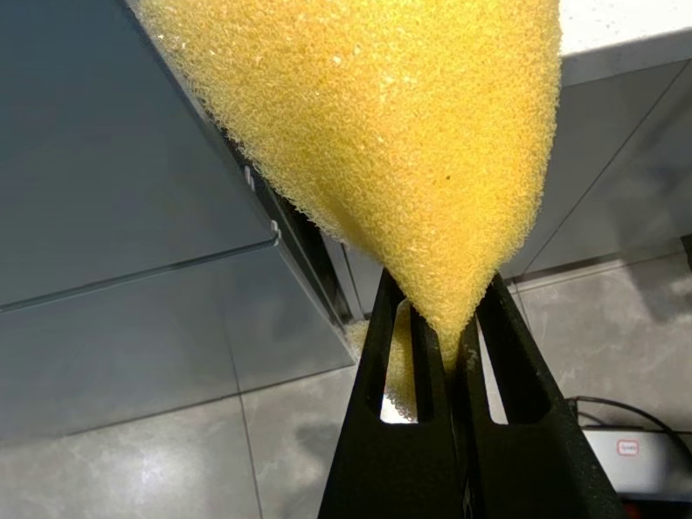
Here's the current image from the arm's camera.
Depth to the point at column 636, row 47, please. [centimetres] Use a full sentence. From where the picture was taken, the point at column 636, row 47 is about 34.7 cm away.
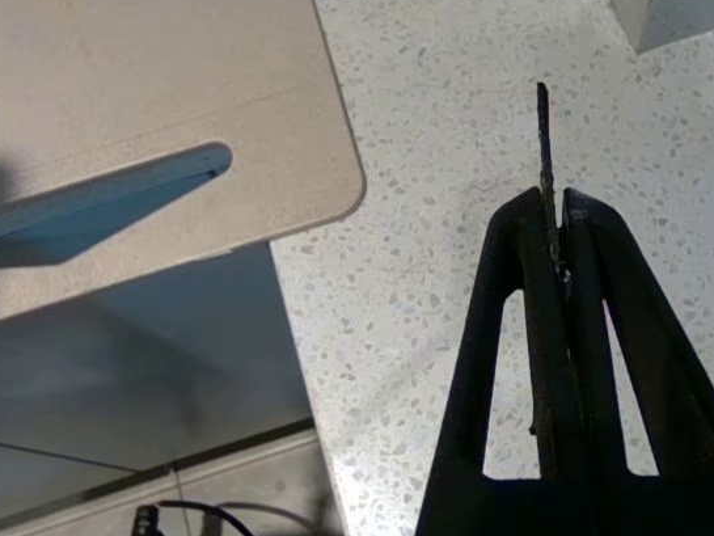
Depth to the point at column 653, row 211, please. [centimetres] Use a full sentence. From where the picture was taken, the point at column 653, row 211 is about 39.4 cm away.
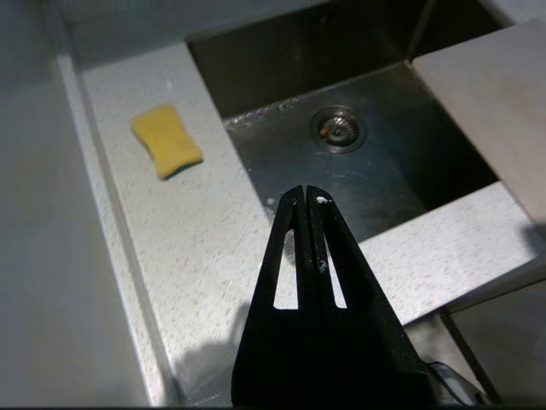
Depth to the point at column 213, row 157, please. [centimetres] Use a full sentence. From where the picture was taken, the point at column 213, row 157 is about 47.1 cm away.
